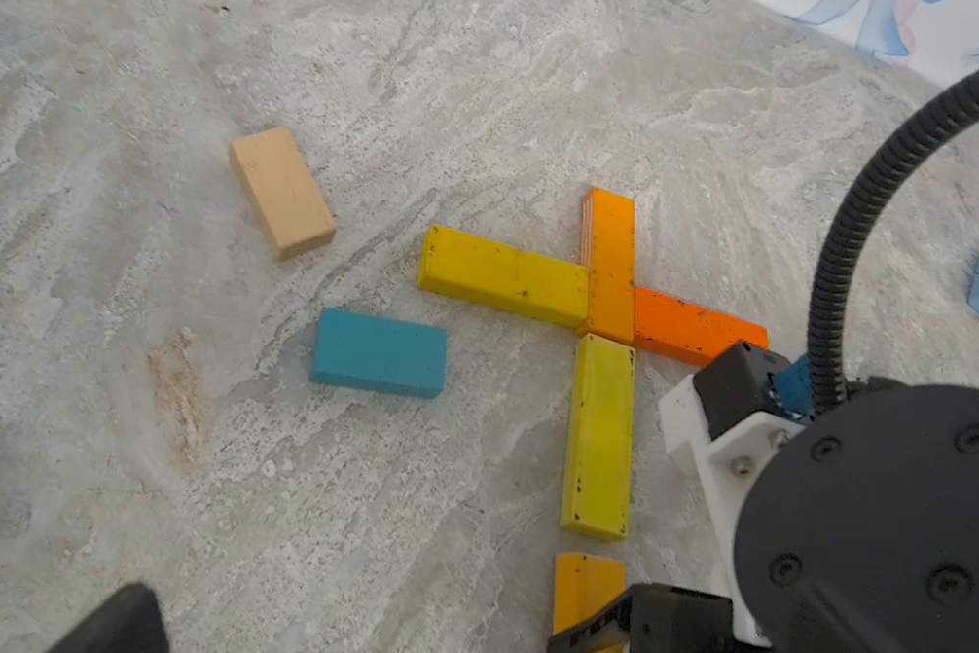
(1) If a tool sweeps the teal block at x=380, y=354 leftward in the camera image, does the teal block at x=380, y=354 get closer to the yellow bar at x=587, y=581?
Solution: No
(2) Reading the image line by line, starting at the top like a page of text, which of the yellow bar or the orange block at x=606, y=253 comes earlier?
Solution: The orange block
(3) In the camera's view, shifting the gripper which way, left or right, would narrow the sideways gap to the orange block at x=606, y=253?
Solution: Right
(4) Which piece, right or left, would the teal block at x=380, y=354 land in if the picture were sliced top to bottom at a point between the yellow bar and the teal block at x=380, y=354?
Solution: Left
